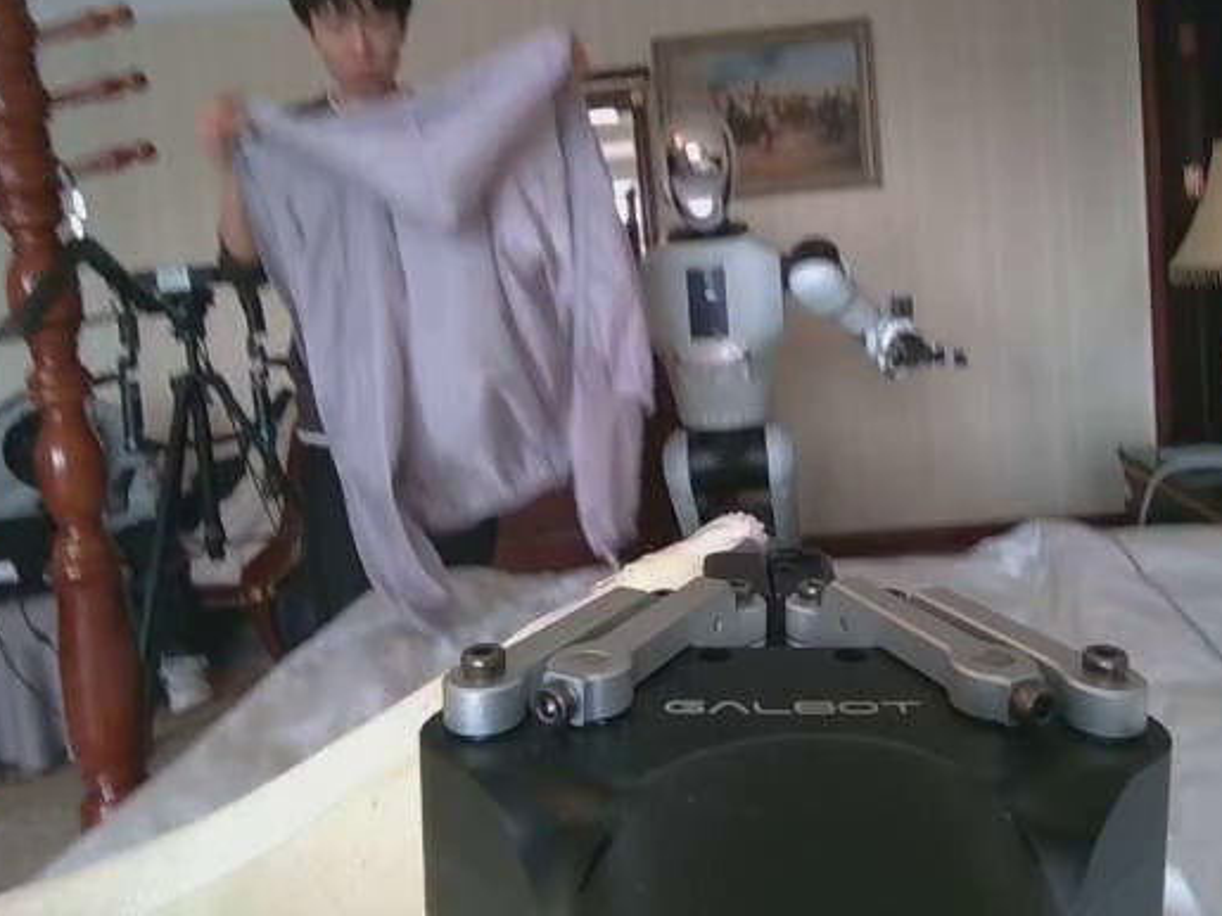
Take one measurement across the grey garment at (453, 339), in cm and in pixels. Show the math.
Actual span ≈ 47.6 cm
Edges: (314, 380), (637, 286)
Span in the image = √((637 − 314)² + (380 − 286)²) = 336 px
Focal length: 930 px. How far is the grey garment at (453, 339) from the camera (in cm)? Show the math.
Depth = focal length × actual span / span in the image = 930 × 47.6 / 336 = 131.8 cm
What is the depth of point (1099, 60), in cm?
337.7
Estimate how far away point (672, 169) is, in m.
1.790
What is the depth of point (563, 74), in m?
1.291
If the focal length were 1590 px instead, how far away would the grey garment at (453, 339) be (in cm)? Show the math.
Depth = focal length × actual span / span in the image = 1590 × 47.6 / 336 = 225.2 cm
